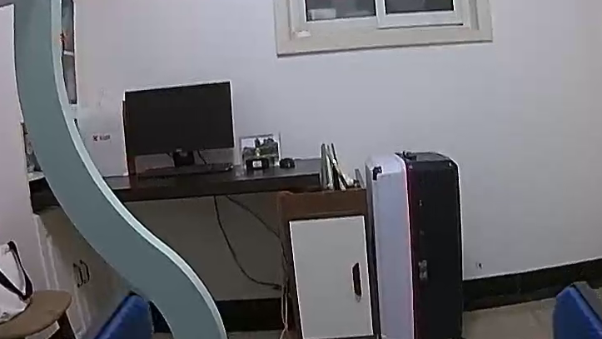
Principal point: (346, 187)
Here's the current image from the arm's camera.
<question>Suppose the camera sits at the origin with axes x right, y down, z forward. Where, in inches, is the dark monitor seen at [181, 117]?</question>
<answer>(-29.4, -5.3, 85.1)</answer>
